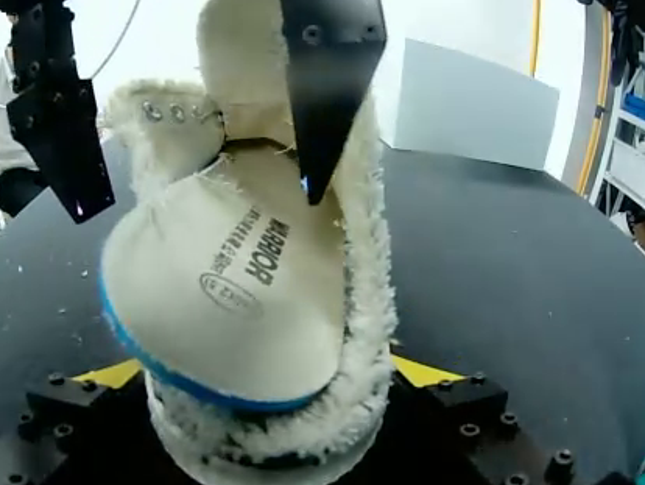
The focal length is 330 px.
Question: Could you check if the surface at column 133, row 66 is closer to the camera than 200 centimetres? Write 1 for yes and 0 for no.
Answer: 1

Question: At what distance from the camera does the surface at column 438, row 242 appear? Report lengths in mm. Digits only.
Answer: 213

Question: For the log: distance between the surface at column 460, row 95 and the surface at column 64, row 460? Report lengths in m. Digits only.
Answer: 0.461

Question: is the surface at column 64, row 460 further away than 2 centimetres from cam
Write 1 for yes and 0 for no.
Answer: 1

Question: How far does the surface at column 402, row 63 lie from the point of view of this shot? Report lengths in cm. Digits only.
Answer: 33.5

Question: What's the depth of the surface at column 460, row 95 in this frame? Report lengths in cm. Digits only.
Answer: 36.5

